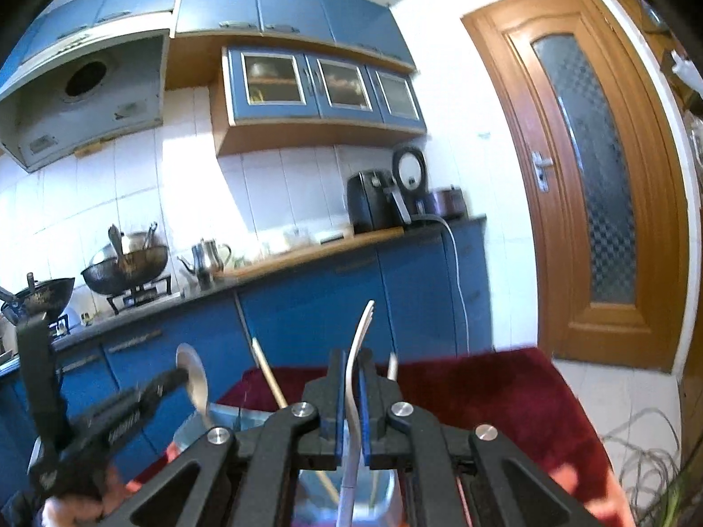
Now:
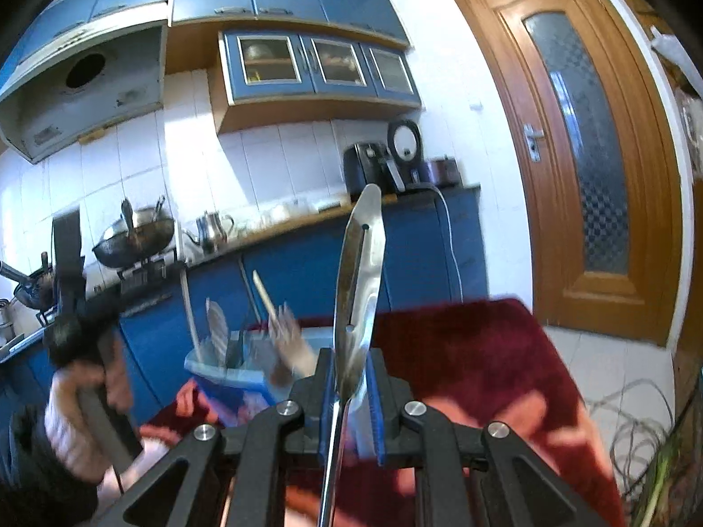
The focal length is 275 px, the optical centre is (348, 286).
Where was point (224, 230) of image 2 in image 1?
[220, 260]
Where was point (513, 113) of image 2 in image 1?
[521, 140]
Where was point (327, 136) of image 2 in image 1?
[330, 162]
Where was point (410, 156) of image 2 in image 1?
[415, 185]
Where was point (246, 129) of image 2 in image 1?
[246, 152]
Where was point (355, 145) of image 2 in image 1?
[360, 173]
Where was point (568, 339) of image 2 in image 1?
[573, 371]
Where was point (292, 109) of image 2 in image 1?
[295, 133]
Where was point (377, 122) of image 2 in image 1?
[382, 149]
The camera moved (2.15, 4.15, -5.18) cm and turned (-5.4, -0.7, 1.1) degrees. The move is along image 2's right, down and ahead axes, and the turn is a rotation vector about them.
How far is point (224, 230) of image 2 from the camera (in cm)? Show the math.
In image 1: (220, 260)
Lens distortion: too large to triangulate
Estimated depth ≈ 102.2 cm
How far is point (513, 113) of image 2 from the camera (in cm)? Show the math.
In image 1: (521, 140)
Lens distortion: too large to triangulate
Estimated depth ≈ 92.8 cm
